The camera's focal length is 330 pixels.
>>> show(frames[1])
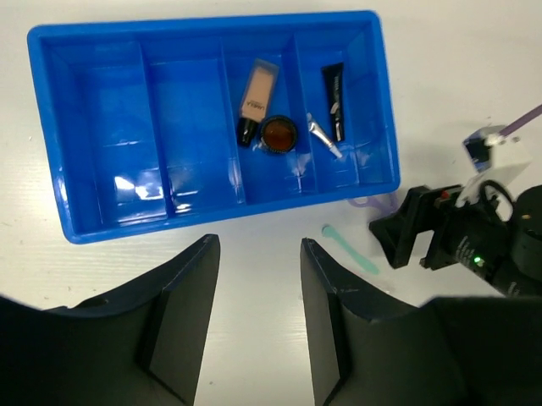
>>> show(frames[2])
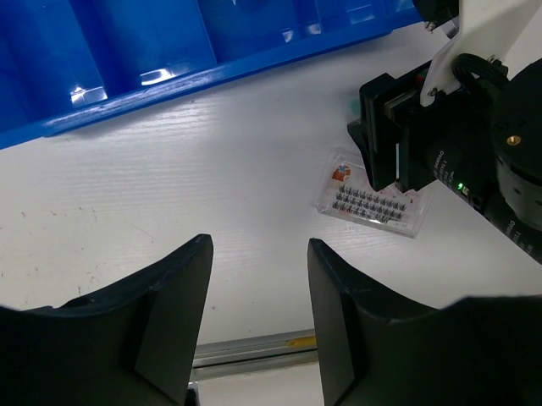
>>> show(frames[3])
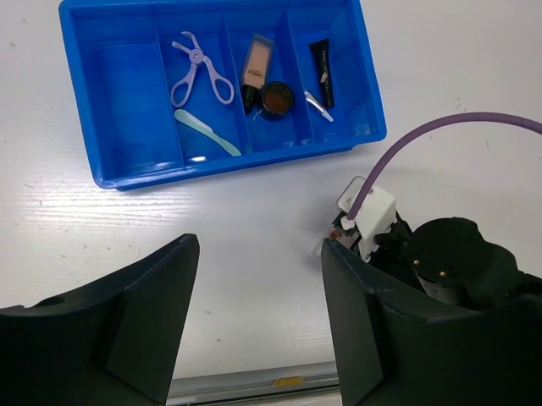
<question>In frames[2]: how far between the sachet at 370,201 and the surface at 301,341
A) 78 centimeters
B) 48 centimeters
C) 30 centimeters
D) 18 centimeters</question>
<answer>D) 18 centimeters</answer>
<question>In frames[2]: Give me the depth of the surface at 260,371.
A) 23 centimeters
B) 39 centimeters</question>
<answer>B) 39 centimeters</answer>
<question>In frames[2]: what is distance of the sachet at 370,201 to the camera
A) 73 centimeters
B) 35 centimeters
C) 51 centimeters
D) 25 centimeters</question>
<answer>B) 35 centimeters</answer>
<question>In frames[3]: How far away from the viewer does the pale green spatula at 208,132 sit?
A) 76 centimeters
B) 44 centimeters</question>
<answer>B) 44 centimeters</answer>
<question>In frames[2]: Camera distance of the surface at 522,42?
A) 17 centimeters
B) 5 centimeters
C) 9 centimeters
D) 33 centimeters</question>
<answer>D) 33 centimeters</answer>
